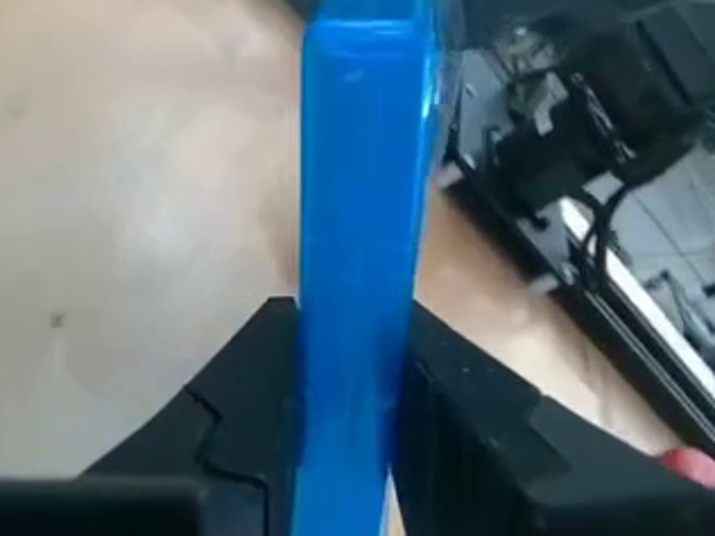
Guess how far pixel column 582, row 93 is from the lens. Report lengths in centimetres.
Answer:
That's 47 cm.
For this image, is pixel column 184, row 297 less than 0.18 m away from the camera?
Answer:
no
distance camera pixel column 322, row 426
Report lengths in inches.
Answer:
Estimated at 3 in.
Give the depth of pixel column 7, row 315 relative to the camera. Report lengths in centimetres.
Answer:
The depth is 19 cm.
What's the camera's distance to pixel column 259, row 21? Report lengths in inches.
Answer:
Pixel column 259, row 21 sits about 15 in away.
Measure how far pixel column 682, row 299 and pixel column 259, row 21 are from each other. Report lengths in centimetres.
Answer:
446 cm
